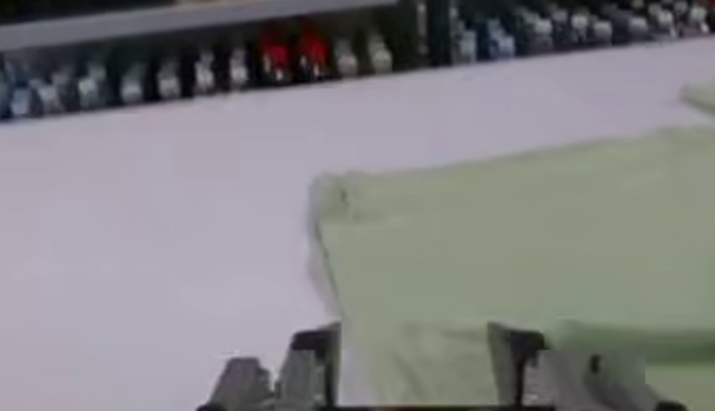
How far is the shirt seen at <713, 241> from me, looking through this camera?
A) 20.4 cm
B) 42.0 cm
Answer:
B)
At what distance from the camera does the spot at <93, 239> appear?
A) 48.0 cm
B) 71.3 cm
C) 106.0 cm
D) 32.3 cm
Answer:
A)
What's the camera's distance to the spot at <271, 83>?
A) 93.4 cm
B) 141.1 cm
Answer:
B)
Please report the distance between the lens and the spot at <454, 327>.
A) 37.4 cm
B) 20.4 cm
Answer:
A)
